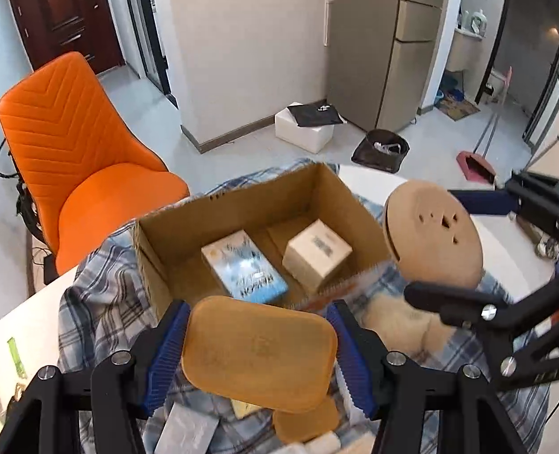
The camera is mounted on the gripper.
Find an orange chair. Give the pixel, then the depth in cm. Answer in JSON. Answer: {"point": [80, 164], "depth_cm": 75.2}
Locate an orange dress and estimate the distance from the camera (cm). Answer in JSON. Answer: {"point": null, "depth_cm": null}
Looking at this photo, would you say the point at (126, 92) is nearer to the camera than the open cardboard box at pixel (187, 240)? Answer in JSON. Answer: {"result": false}
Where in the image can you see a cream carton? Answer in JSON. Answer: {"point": [316, 253]}
